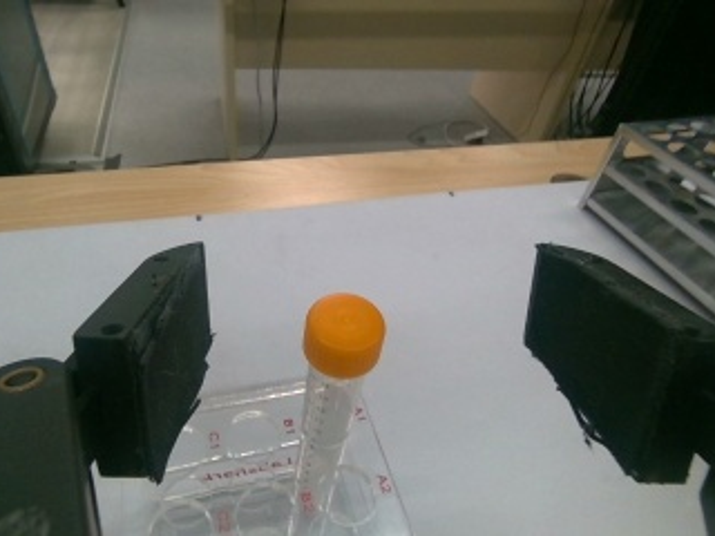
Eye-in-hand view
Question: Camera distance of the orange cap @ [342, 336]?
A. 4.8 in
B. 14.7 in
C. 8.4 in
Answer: A.

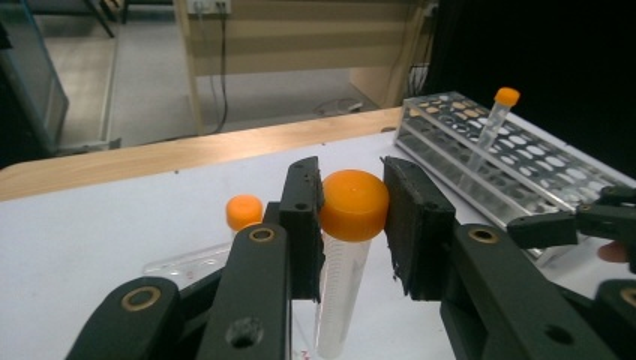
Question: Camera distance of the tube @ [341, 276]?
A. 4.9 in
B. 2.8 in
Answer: A.

